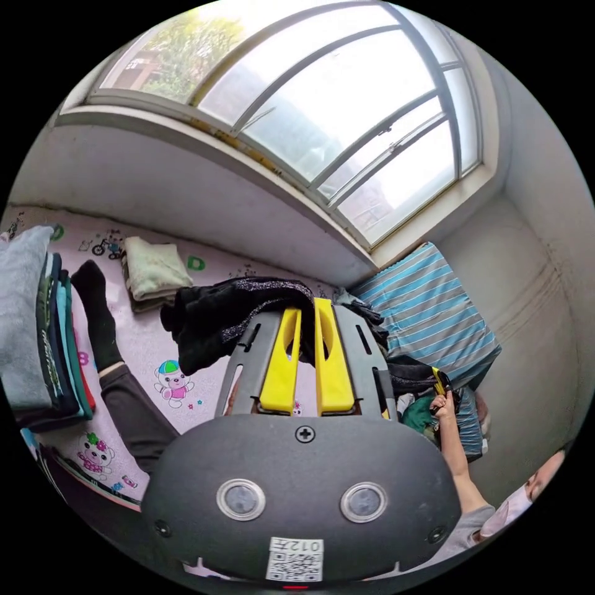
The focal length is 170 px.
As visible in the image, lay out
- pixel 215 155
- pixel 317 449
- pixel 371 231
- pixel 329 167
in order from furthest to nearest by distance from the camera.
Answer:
pixel 371 231, pixel 329 167, pixel 215 155, pixel 317 449

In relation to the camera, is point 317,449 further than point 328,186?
No

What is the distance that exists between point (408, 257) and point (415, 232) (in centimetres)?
35.4

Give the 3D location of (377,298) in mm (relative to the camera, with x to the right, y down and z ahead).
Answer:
(864, -37, 1856)

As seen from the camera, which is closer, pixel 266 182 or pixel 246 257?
pixel 266 182

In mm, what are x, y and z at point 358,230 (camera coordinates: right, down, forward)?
(588, -722, 1645)

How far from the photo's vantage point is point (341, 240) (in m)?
1.317

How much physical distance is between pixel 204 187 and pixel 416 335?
2.038 metres

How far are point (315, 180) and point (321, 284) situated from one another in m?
1.008

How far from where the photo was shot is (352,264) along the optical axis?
172.3 cm

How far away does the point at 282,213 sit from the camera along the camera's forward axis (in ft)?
3.147

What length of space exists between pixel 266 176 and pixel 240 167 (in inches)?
5.63

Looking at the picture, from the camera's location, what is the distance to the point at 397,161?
106.7cm

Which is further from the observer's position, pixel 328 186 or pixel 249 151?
pixel 328 186

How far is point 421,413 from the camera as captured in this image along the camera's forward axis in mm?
1285

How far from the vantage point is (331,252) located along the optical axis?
1.438 metres

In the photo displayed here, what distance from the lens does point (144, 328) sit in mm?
495

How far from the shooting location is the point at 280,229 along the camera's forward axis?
106.2 cm

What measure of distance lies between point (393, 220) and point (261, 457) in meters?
2.303

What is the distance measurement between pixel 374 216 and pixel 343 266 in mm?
655

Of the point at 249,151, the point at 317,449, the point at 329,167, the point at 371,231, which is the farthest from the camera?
the point at 371,231

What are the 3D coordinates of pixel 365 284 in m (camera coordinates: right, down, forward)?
(0.791, -0.214, 2.034)

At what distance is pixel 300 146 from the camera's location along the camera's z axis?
0.843 m
